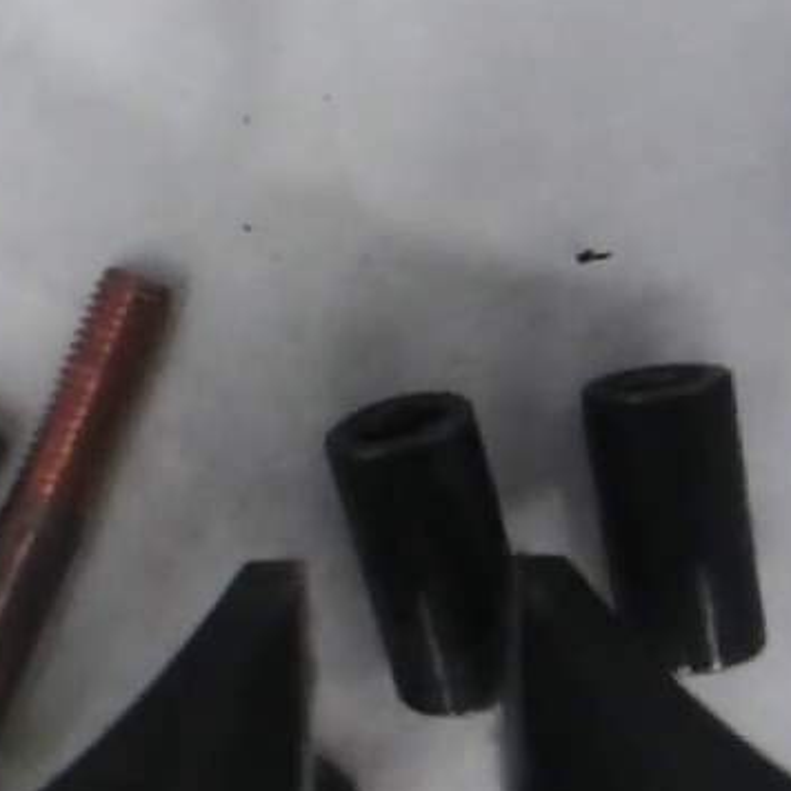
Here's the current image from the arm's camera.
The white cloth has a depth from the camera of 0.137 m.
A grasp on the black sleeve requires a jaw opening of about 0.017 m.
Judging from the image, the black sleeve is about 0.038 m long.
